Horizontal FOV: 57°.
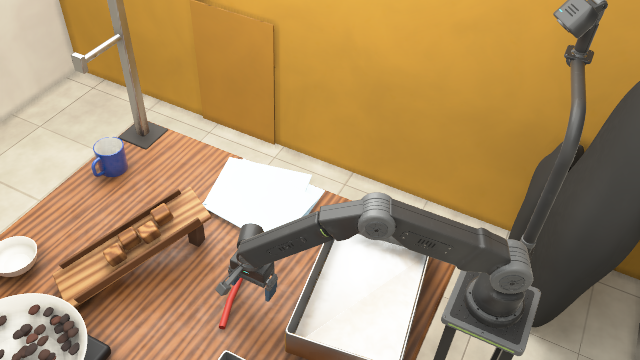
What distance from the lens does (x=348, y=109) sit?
2756 mm

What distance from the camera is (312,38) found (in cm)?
259.9

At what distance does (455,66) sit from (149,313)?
1512 millimetres

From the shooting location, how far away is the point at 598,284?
256.7 centimetres

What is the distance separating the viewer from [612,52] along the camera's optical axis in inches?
80.56

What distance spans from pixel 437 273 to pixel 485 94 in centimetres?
100.3

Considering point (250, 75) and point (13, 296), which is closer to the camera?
point (13, 296)

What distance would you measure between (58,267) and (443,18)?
5.217ft

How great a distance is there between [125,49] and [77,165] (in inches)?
54.37

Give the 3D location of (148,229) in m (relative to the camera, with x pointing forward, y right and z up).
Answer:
(1.522, -0.439, -0.127)

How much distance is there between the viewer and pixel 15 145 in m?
3.032

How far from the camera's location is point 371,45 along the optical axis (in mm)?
2481

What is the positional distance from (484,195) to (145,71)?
191.4 cm

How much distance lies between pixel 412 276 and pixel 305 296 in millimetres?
314

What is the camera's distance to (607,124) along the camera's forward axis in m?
1.949

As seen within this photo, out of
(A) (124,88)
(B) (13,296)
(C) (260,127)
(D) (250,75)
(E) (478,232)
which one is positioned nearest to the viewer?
(E) (478,232)

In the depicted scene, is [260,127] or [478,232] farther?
[260,127]

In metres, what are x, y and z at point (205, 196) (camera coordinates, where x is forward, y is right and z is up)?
(1.817, -0.350, -0.050)

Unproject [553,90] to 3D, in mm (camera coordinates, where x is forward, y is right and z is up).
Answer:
(2232, 877, 336)

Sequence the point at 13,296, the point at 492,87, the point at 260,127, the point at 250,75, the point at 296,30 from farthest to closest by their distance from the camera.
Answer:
the point at 260,127, the point at 250,75, the point at 296,30, the point at 492,87, the point at 13,296

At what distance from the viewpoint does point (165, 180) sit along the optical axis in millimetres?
1858

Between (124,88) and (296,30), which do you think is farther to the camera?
(124,88)

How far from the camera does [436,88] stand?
2465mm
